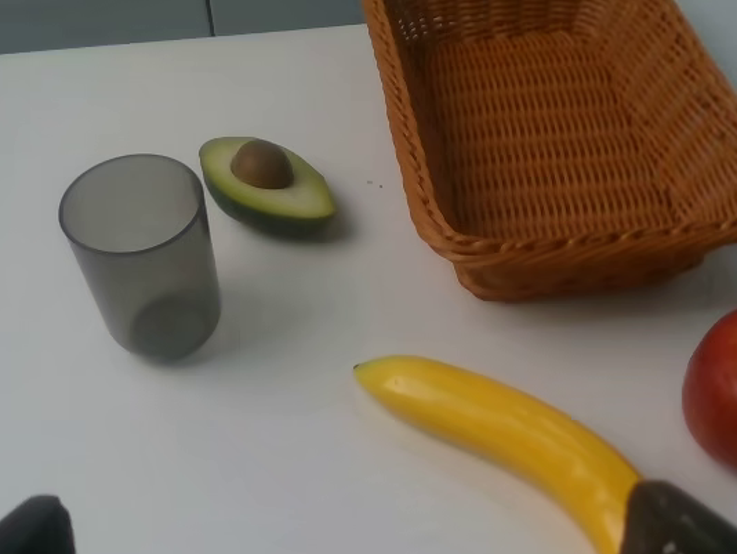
Between the avocado at pixel 268,187 and the banana at pixel 501,426, the more distant from the lens is the avocado.
Measured across, the cup at pixel 140,253 comes to 6.4 centimeters.
The breadth of the avocado at pixel 268,187 is about 5.1 centimeters.
Along its longest axis, the cup at pixel 140,253 measures 10.9 centimeters.
The camera is separated from the basket at pixel 583,253 by 41.2 centimeters.
A string stretched from the cup at pixel 140,253 to the banana at pixel 501,426 would measure 18.6 centimeters.
